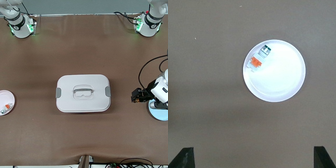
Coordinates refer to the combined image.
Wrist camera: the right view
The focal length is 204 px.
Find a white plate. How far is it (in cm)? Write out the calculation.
Position in the image: (279, 79)
Opposite edges: (252, 48), (296, 93)
Size in pixels = sqrt((296 - 252)^2 + (93 - 48)^2) = 63 px
True size ≈ 18.5 cm
Depth = focal length * true size / size in pixels = 204 * 18.5 / 63 = 59.9 cm
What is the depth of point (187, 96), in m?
0.630
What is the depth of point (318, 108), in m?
0.625
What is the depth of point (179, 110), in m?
0.635
